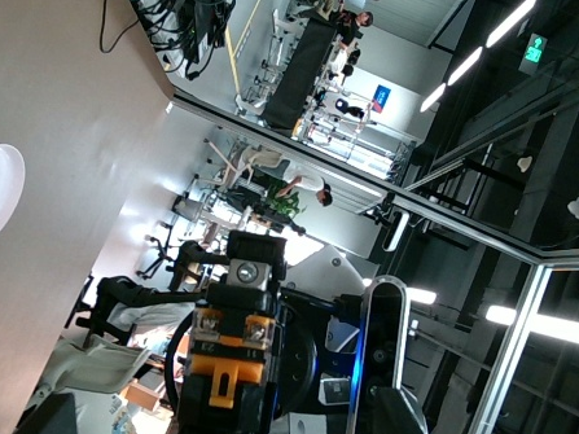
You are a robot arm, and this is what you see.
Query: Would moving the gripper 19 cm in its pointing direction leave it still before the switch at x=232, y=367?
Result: no
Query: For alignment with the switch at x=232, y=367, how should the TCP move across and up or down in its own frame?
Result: 0.5 cm to the left / 3.5 cm down
